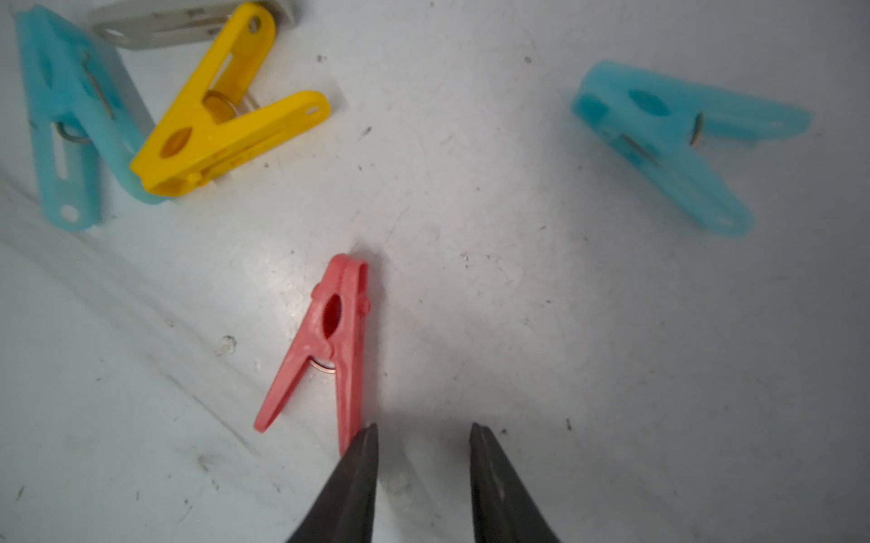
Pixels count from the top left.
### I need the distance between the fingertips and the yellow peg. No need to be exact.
0.11 meters

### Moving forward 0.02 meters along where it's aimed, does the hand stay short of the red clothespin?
Nope

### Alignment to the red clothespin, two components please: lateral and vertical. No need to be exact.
Left: 0.03 meters, up: 0.03 meters

